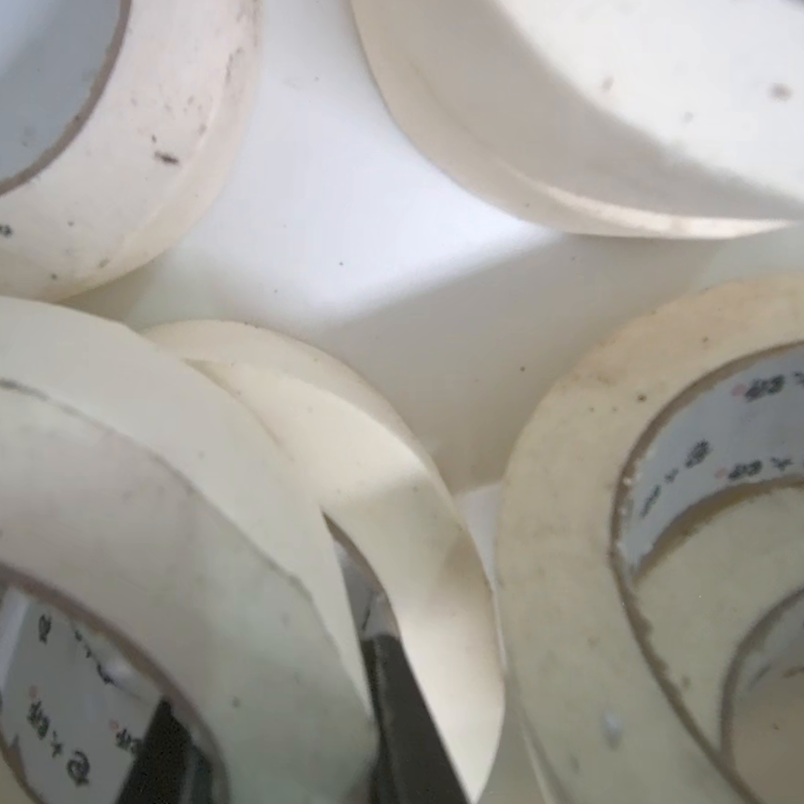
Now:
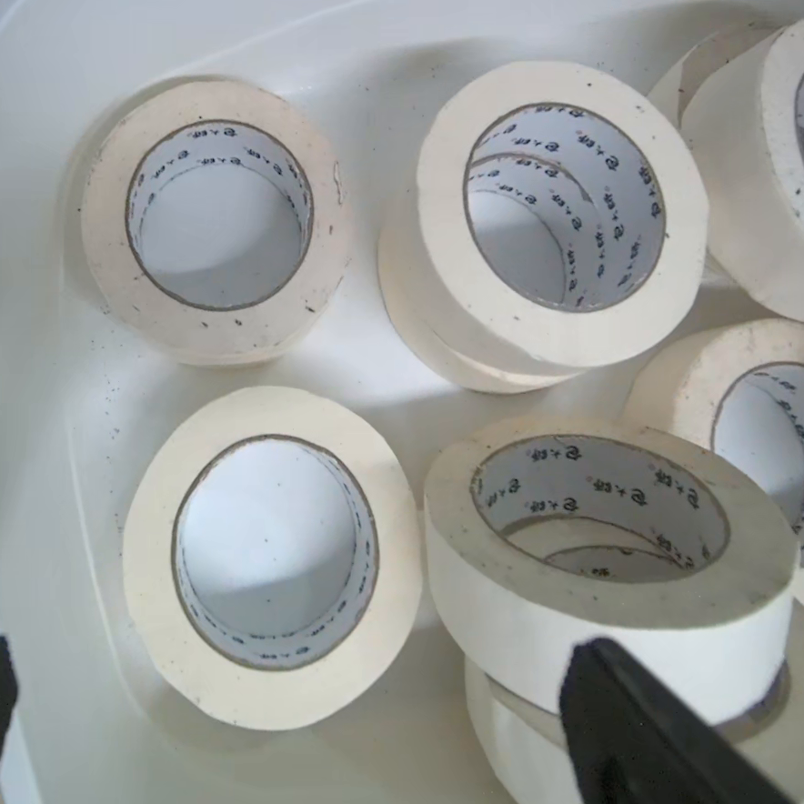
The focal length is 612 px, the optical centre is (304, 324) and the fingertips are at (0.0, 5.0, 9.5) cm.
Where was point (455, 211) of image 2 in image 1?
out of view
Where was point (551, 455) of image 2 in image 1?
[795, 383]
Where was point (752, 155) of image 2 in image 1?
out of view
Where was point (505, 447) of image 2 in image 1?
[685, 394]
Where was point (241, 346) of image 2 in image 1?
[23, 285]
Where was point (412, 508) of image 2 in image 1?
[472, 587]
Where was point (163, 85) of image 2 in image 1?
out of view
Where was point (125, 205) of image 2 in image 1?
out of view
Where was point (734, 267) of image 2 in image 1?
out of view
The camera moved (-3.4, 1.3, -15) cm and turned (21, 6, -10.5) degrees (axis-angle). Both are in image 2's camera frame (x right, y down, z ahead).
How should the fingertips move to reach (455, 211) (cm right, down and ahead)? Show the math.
Match in image 1: out of view, so can't triangulate
Depth ≈ 22.7 cm
Right of the camera ≈ 5.6 cm
Down from the camera ≈ -3.9 cm
From the fingertips = (right, down, depth) - fingertips = (5.6, -3.9, 22.7) - (0.0, 5.0, 9.5) = (5.6, -8.9, 13.2) cm
Between the fingers? no
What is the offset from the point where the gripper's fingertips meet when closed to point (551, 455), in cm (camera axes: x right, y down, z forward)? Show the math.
Match in image 1: (795, 383)
Lens distortion: small
With the camera's turn undone = (795, 383) rotated by (-21, -6, 10.5) degrees = (714, 706)
Shift in y = 706 - 455 = 251 px
Pixels from centre = 706 - 324 = 382 px
Depth = (focal length · move down - pixels from centre · move ahead) / shift = (612 · 1.3 - 382 · (-15)) / 251 = (795.6 - (-5730)) / 251 = 6525.6 / 251 = 26.0 cm
Right of the camera ≈ 10.5 cm
Down from the camera ≈ 5.2 cm
From the fingertips = (right, down, depth) - fingertips = (10.5, 5.2, 26.0) - (0.0, 5.0, 9.5) = (10.5, 0.2, 16.5) cm
Between the fingers? no
